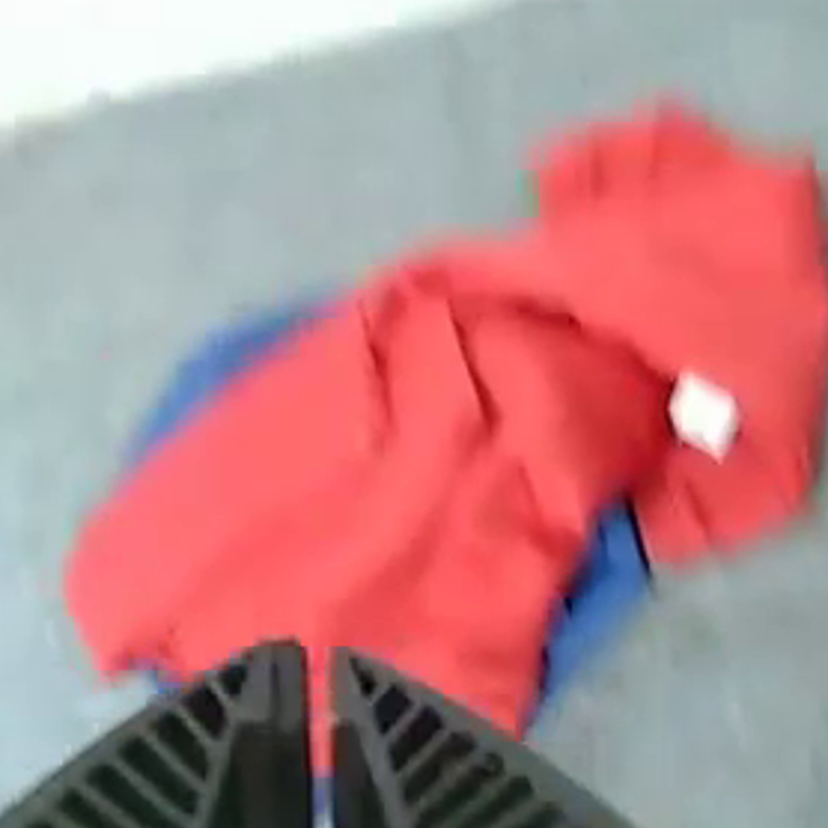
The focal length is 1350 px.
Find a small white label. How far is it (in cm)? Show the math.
Pixel: (704, 412)
Endpoints: (671, 398), (735, 430)
Apparent size = sqrt((735 - 671)^2 + (430 - 398)^2) = 72 px
Real size: about 1.7 cm
Distance from the camera = focal length * real size / apparent size = 1350 * 1.7 / 72 = 31.9 cm
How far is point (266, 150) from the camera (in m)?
0.446
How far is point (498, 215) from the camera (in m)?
0.406
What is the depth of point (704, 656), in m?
0.329
